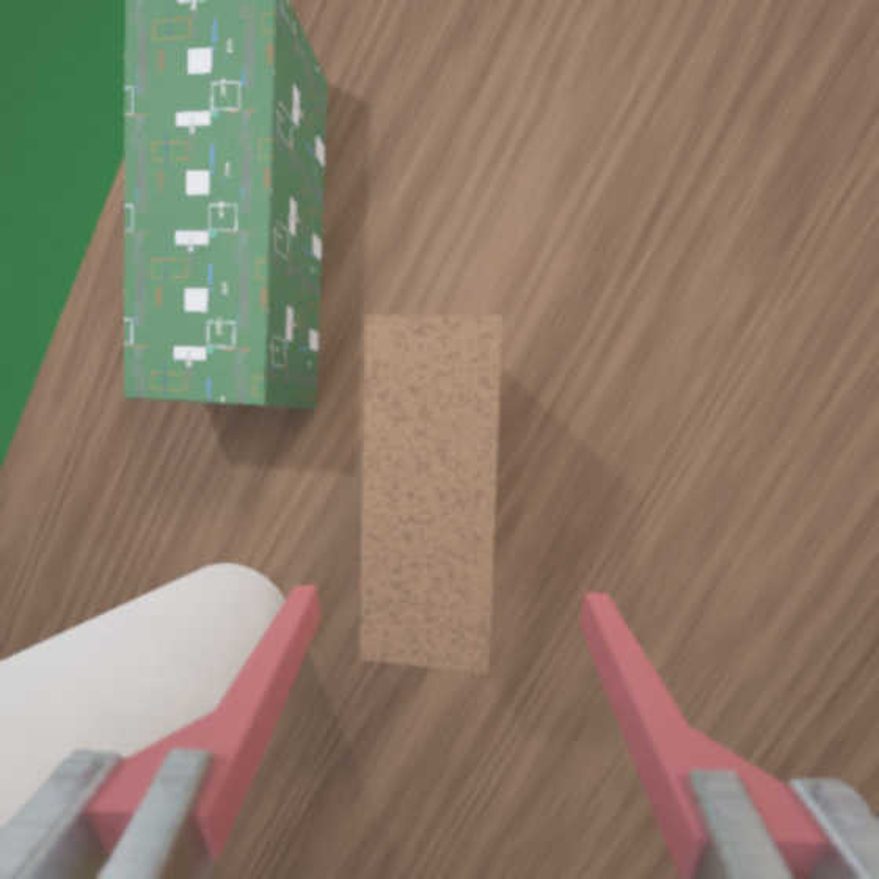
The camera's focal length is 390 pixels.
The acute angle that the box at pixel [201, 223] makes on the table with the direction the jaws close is 87 degrees.
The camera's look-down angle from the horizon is 82 degrees.
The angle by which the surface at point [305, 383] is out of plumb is 0 degrees.
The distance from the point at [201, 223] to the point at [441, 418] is 16.9 centimeters.
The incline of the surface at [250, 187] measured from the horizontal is 0 degrees.
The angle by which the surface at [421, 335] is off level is 0 degrees.
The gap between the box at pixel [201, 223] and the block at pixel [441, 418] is 6.7 centimeters.
